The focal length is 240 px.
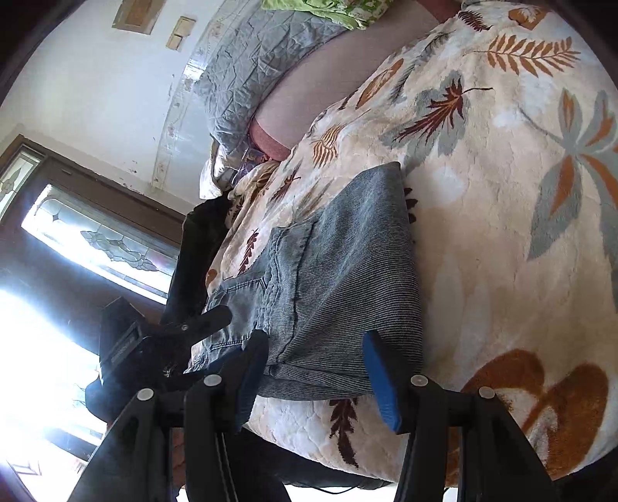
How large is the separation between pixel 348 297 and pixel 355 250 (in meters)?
0.039

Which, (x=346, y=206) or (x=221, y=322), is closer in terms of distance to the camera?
(x=221, y=322)

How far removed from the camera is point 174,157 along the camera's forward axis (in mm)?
1060

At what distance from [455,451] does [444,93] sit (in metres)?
0.324

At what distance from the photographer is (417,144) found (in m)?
0.196

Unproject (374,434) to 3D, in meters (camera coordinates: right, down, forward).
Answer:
(0.040, 0.106, 0.125)

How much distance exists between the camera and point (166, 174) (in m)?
1.160

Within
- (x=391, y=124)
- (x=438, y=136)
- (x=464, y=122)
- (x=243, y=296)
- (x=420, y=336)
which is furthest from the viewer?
(x=243, y=296)

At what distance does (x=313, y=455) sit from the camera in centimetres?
16.6

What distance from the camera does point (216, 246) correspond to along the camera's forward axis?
30.94 inches

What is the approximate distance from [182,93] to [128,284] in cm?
101.8

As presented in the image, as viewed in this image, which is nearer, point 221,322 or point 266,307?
point 221,322

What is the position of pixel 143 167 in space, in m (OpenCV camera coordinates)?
(-1.062, -0.652, 1.094)

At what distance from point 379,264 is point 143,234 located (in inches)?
58.18

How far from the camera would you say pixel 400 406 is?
2.63 inches

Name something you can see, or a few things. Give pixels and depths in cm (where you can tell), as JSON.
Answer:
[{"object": "bright window", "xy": [96, 239]}, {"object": "pants", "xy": [347, 278], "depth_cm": 16.9}]

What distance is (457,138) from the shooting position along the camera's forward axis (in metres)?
0.153

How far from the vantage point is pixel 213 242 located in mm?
803
